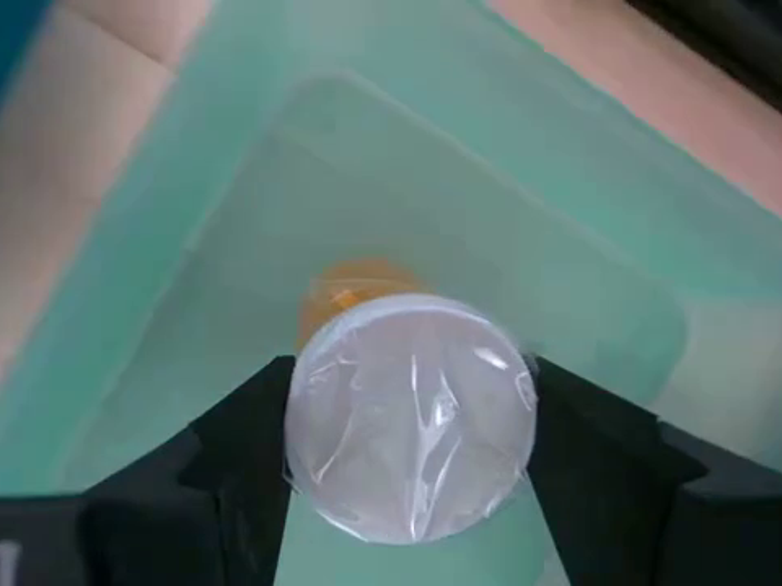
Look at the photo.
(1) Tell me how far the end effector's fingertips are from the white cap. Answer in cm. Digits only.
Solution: 2.0
